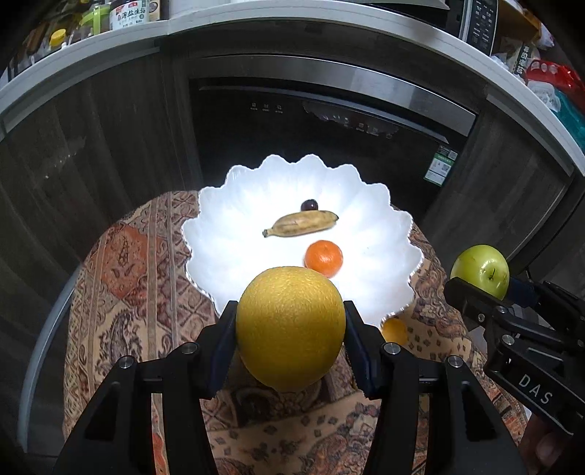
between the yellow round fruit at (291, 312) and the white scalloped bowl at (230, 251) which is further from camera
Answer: the white scalloped bowl
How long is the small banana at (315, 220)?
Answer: 10.6cm
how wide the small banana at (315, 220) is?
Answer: 3.1cm
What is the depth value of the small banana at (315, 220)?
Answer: 30.5cm
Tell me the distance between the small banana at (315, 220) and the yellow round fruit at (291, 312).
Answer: 22.5cm
